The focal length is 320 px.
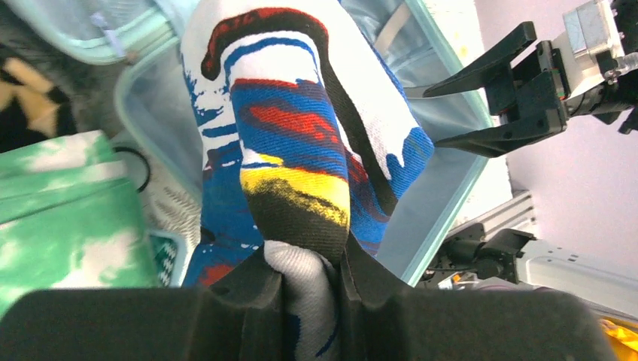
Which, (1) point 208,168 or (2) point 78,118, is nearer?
(1) point 208,168

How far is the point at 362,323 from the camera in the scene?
4.8 centimetres

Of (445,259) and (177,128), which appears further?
(445,259)

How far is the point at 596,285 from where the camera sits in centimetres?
42.6

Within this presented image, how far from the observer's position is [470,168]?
0.533m

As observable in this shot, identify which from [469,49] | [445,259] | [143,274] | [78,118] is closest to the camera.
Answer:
[143,274]

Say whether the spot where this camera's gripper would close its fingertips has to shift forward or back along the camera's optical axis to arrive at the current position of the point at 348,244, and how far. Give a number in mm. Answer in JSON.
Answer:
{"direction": "back", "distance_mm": 42}

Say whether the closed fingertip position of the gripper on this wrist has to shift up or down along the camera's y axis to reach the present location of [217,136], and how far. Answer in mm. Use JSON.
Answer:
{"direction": "up", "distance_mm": 38}

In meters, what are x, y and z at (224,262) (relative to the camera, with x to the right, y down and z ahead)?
(-0.043, 0.035, 0.143)

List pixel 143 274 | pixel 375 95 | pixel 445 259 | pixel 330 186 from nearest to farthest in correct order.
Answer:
pixel 330 186, pixel 375 95, pixel 143 274, pixel 445 259

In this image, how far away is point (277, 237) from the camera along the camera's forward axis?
93mm

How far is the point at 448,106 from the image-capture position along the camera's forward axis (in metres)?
0.560

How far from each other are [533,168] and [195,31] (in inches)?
34.65

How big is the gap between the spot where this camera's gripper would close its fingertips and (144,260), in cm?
20.4

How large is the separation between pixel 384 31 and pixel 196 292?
0.561m

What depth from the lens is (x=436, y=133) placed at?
0.602 meters

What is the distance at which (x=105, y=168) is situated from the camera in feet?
0.875

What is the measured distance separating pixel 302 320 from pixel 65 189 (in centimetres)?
25.8

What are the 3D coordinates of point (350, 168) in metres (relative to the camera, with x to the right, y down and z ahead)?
(0.012, -0.006, 0.125)

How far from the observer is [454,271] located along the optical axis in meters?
0.612

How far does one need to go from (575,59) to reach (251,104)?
307mm

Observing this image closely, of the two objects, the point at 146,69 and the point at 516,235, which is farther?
the point at 516,235

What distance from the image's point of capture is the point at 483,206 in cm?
72.0

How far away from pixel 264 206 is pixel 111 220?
23.3 centimetres

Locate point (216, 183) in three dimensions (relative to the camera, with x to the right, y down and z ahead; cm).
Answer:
(-4.5, 0.0, 13.9)

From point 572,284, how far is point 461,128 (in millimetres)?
290

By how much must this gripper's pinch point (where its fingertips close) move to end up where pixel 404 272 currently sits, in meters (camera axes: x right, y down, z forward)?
(0.121, 0.107, 0.308)
